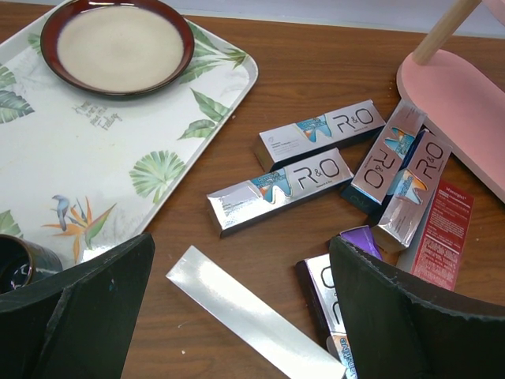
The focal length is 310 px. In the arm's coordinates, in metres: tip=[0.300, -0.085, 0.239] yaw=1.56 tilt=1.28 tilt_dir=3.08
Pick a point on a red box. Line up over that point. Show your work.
Red box: at (441, 233)
Going straight down, the gripper lands at: (220, 288)
Offset right in the picture ≈ 0.278 m
Offset up in the picture ≈ 0.074 m
Picture right, in the arm's axes = (cos(yaw), sin(yaw)) = (cos(1.56), sin(1.56)) = (0.011, 1.000)
Picture up, in the arm's axes = (-sin(yaw), cos(yaw)) = (-1.000, 0.011)
Move = offset right × picture right + offset up × picture up = 0.278 × (0.011, 1.000) + 0.074 × (-1.000, 0.011) = (-0.071, 0.279) m
Target = tip + move = (0.300, -0.085) + (-0.071, 0.279) = (0.229, 0.194) m
Length of the move = √((-0.071)² + 0.279²) = 0.288 m
Already lined up (within 0.02 m)? 0.288 ≥ 0.02, so no
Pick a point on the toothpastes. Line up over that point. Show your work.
Toothpastes: at (287, 187)
Going straight down, the gripper lands at: (220, 288)
Offset right in the picture ≈ 0.077 m
Offset up in the picture ≈ 0.122 m
Picture right, in the arm's axes = (cos(yaw), sin(yaw)) = (cos(1.56), sin(1.56)) = (0.011, 1.000)
Picture up, in the arm's axes = (-sin(yaw), cos(yaw)) = (-1.000, 0.011)
Move = offset right × picture right + offset up × picture up = 0.077 × (0.011, 1.000) + 0.122 × (-1.000, 0.011) = (-0.121, 0.078) m
Target = tip + move = (0.300, -0.085) + (-0.121, 0.078) = (0.179, -0.007) m
Length of the move = √((-0.121)² + 0.078²) = 0.144 m
Already lined up (within 0.02 m)? 0.144 ≥ 0.02, so no
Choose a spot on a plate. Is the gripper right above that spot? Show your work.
Plate: at (117, 46)
Going straight down, the gripper lands at: (220, 288)
Offset right in the picture ≈ -0.164 m
Offset up in the picture ≈ 0.339 m
Picture right, in the arm's axes = (cos(yaw), sin(yaw)) = (cos(1.56), sin(1.56)) = (0.011, 1.000)
Picture up, in the arm's axes = (-sin(yaw), cos(yaw)) = (-1.000, 0.011)
Move = offset right × picture right + offset up × picture up = -0.164 × (0.011, 1.000) + 0.339 × (-1.000, 0.011) = (-0.341, -0.160) m
Target = tip + move = (0.300, -0.085) + (-0.341, -0.160) = (-0.041, -0.245) m
Length of the move = √((-0.341)² + (-0.160)²) = 0.377 m
Lined up (within 0.02 m)? 0.377 ≥ 0.02, so no
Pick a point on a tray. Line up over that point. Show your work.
Tray: at (102, 166)
Going straight down, the gripper lands at: (220, 288)
Offset right in the picture ≈ -0.150 m
Offset up in the picture ≈ 0.148 m
Picture right, in the arm's axes = (cos(yaw), sin(yaw)) = (cos(1.56), sin(1.56)) = (0.011, 1.000)
Picture up, in the arm's axes = (-sin(yaw), cos(yaw)) = (-1.000, 0.011)
Move = offset right × picture right + offset up × picture up = -0.150 × (0.011, 1.000) + 0.148 × (-1.000, 0.011) = (-0.150, -0.148) m
Target = tip + move = (0.300, -0.085) + (-0.150, -0.148) = (0.150, -0.233) m
Length of the move = √((-0.150)² + (-0.148)²) = 0.211 m
Already lined up (within 0.02 m)? 0.211 ≥ 0.02, so no
